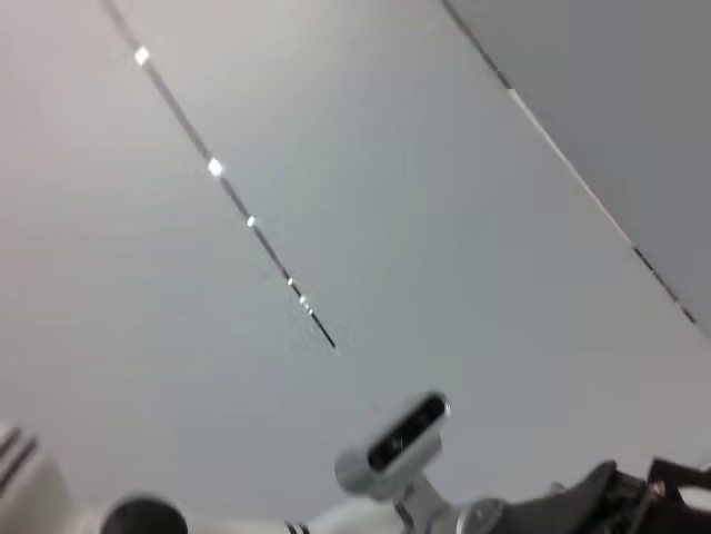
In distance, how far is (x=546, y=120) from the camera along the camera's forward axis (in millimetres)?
956

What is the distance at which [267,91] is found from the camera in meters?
0.962

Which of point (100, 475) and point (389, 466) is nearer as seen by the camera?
point (389, 466)

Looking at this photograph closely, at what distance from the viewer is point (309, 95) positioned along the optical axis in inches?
37.95

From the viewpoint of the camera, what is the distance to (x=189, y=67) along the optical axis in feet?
3.163

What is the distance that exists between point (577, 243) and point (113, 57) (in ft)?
2.298

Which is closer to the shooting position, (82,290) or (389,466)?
(389,466)

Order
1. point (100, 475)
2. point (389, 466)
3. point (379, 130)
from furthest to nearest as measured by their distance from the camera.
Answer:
point (379, 130)
point (100, 475)
point (389, 466)

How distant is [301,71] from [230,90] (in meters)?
0.105

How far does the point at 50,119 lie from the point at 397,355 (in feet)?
1.893

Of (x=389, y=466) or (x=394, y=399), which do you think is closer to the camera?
(x=389, y=466)

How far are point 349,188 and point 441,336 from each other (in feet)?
0.790

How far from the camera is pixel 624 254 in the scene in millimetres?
932

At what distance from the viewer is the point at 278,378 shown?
34.73 inches

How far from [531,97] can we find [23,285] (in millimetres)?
735

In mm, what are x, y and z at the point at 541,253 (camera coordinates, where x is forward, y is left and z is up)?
(928, -245, 21)

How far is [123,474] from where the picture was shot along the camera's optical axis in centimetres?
85.2

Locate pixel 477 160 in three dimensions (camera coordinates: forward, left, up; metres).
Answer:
(0.952, -0.161, 0.153)

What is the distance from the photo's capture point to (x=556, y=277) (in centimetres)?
92.2

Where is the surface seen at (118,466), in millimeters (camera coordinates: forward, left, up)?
(854, 308, -249)

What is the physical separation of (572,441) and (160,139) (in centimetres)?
68.7

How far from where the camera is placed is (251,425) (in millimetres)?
869

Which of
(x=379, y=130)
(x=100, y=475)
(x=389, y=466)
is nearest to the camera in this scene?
(x=389, y=466)
